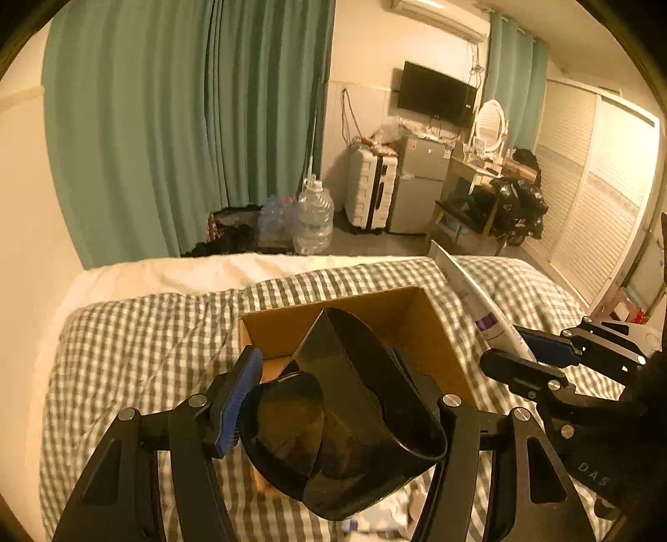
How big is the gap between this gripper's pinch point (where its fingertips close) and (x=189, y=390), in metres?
0.255

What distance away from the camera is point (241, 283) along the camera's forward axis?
52.4 cm

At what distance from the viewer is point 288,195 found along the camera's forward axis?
6.709ft

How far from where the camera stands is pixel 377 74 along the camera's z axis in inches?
56.44

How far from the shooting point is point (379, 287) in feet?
1.398

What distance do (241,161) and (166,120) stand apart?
905 millimetres

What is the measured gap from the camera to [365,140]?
164.9 centimetres

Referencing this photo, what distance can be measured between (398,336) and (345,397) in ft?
0.979

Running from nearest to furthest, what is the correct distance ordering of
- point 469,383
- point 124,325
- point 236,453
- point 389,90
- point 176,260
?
1. point 469,383
2. point 236,453
3. point 124,325
4. point 176,260
5. point 389,90

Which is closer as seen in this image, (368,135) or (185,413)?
(185,413)

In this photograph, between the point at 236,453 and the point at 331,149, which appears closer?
the point at 236,453

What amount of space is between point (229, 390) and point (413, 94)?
2195 mm

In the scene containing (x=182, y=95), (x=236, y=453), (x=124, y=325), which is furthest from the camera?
(x=182, y=95)

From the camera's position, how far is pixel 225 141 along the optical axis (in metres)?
1.669

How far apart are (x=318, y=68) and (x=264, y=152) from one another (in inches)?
32.12

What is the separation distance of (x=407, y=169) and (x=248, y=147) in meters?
1.219

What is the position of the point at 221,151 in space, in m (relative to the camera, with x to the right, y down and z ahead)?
(-0.796, -1.047, 1.706)

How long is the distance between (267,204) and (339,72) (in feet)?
3.855

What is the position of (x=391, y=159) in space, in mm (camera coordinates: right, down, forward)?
(449, -828, 1508)

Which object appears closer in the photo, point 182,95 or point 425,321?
point 425,321

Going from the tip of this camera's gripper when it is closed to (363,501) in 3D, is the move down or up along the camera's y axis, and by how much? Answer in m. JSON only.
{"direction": "down", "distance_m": 0.033}

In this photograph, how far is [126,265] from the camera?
0.538 m

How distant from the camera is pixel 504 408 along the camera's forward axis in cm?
24.5

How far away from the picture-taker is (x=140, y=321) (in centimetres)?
33.1

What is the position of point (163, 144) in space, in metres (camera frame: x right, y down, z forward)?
(-0.808, -0.713, 0.972)

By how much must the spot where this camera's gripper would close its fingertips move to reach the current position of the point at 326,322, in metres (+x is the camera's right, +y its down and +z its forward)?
(0.001, -0.021, -0.031)

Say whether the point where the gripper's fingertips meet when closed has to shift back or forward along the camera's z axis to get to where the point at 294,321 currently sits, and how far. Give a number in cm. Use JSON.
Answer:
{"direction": "forward", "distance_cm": 15.5}
